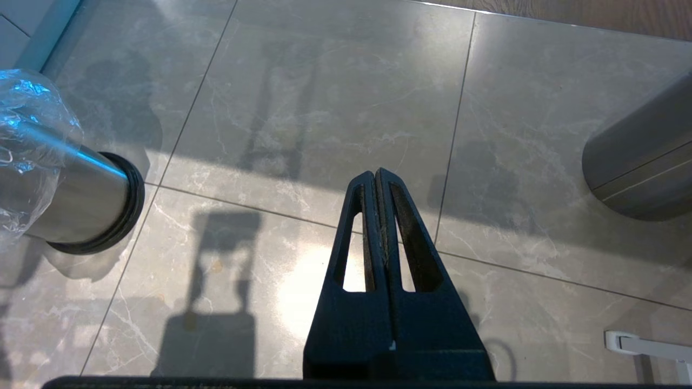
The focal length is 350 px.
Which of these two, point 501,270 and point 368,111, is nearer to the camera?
point 501,270

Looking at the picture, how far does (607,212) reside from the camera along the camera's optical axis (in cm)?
66.1

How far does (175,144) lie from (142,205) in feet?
0.480

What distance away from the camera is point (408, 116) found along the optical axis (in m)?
0.745

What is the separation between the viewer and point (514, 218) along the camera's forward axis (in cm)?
66.6

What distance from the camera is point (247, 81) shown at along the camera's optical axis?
0.790 metres

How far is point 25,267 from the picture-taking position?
70.1cm

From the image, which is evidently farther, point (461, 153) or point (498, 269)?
point (461, 153)

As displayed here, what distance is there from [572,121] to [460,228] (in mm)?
339

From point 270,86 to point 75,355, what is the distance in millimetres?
660

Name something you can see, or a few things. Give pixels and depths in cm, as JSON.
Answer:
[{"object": "trash bin", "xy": [81, 200], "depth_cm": 60.6}]

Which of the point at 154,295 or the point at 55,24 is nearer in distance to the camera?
the point at 154,295

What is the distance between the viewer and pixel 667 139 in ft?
1.701

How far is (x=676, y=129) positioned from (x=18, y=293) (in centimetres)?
119.3

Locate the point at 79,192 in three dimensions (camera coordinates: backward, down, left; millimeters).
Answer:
(-596, -14, 466)

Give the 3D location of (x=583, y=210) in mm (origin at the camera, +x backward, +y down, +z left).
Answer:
(-663, 21, -456)

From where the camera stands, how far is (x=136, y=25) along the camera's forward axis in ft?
2.782

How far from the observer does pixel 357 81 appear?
777 mm
